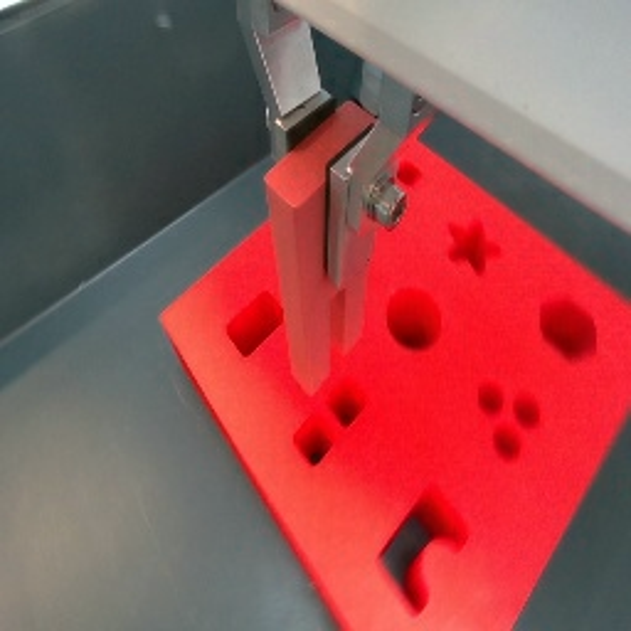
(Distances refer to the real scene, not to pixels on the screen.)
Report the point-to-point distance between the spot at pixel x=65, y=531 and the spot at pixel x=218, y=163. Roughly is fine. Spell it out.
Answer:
Two hundred fifty-four millimetres.
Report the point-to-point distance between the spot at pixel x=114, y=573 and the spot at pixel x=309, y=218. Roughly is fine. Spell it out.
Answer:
Two hundred sixteen millimetres.
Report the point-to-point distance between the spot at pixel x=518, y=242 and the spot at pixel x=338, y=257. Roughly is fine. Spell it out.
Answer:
One hundred ninety-two millimetres.
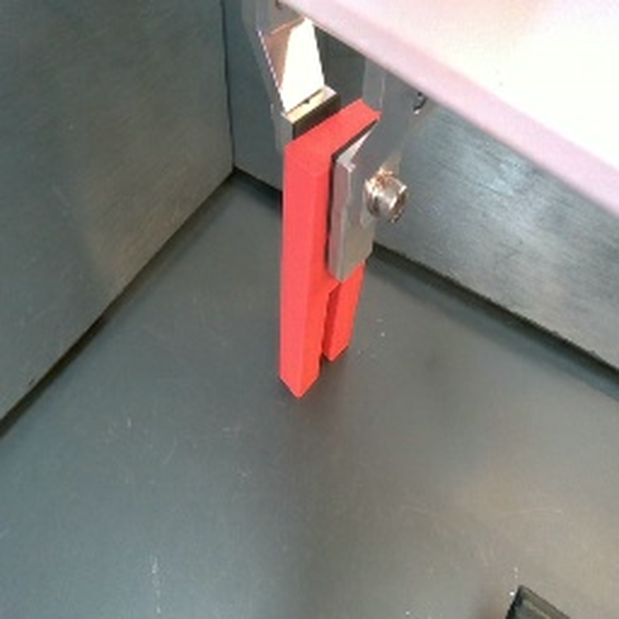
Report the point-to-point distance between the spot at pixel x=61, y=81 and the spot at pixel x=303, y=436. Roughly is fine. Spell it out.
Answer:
One hundred eighty-four millimetres.
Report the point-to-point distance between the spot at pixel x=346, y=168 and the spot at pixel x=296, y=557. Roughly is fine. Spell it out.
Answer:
One hundred seventeen millimetres.
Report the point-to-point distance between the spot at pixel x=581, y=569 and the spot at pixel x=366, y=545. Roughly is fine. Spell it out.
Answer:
Ninety-one millimetres.
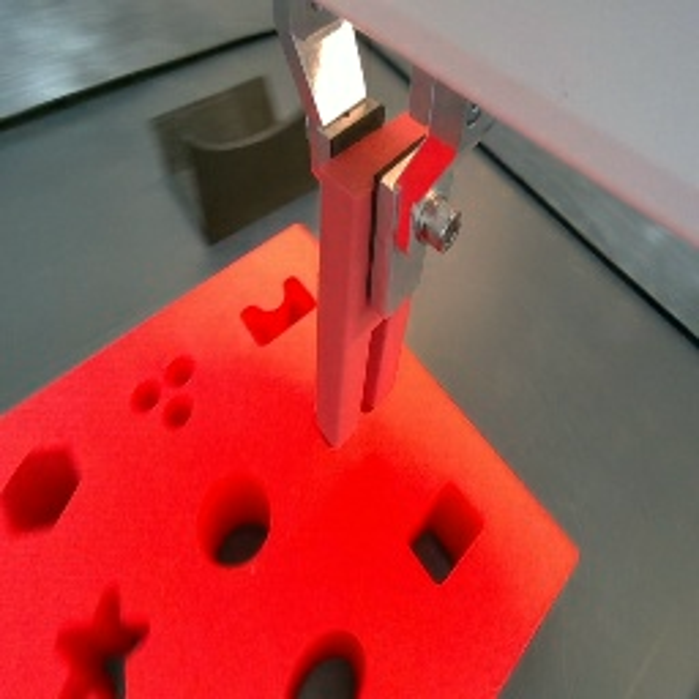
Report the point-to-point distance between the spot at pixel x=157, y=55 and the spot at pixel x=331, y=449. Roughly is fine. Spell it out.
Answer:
Four hundred thirty millimetres.
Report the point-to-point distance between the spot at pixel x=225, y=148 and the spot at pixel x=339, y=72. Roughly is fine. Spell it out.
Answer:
Two hundred twenty-nine millimetres.
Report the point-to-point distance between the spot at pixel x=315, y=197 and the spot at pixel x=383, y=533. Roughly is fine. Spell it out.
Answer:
Two hundred sixty-three millimetres.
